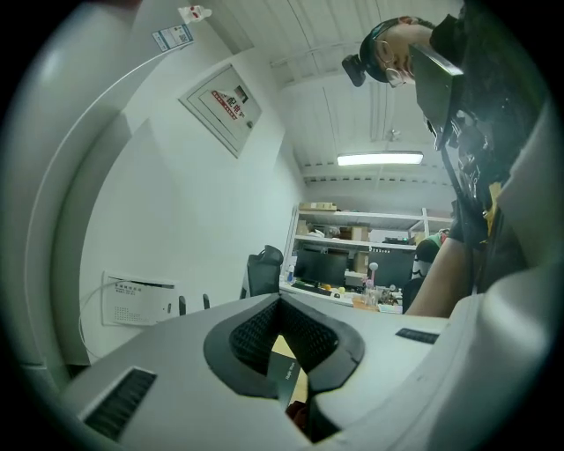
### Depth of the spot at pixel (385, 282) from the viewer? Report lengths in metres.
1.06 m

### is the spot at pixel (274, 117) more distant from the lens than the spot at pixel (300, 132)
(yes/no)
No

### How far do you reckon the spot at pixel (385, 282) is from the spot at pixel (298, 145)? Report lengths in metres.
2.23 m

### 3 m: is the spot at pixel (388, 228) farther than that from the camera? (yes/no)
No

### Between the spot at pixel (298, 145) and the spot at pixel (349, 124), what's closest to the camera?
The spot at pixel (349, 124)

